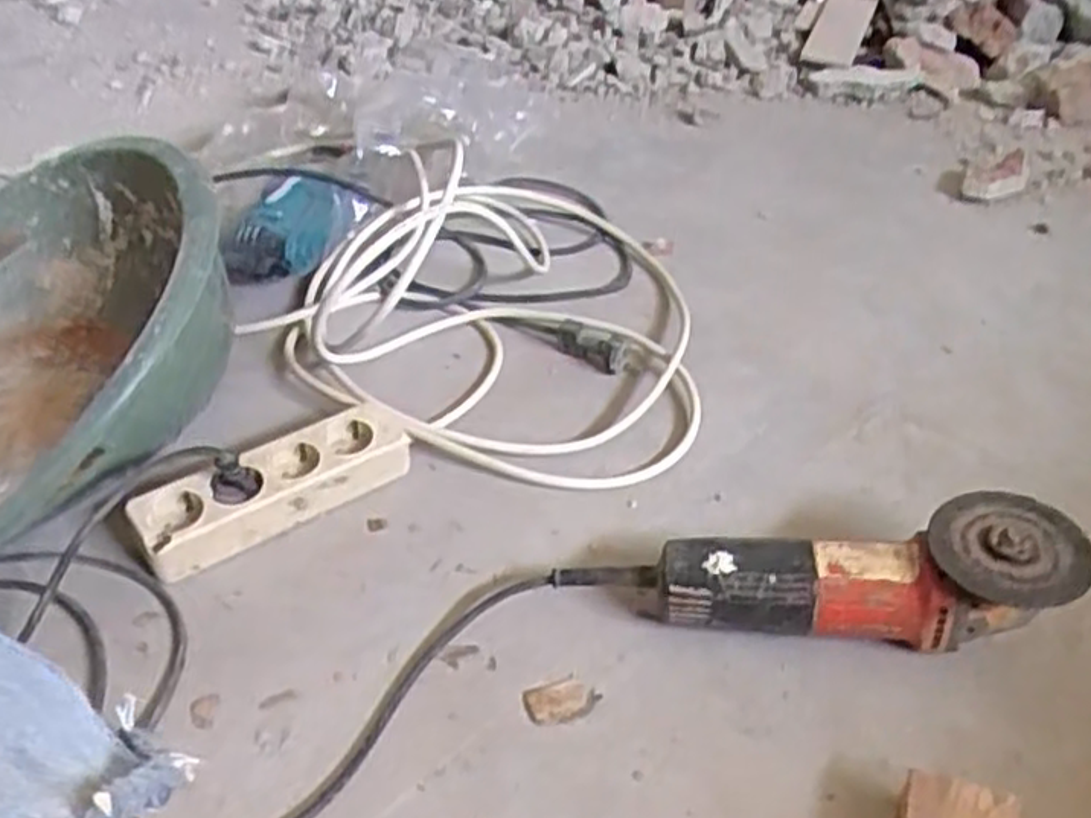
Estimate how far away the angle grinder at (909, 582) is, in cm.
66.0
